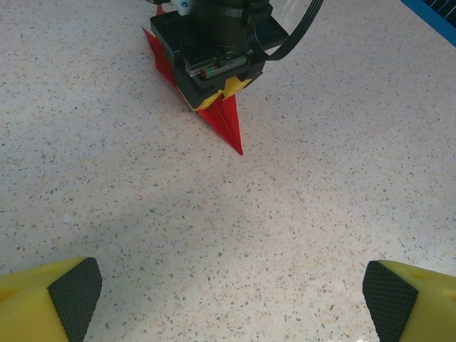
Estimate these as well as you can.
aligned with the paper plane located at column 226, row 129 within 5 centimetres? Return a boolean.
true

How far ahead of your fingertips is the paper plane located at column 226, row 129, counting only the way the gripper faces (cm)? No need to be exact. Write numbers in words.
twenty-three centimetres

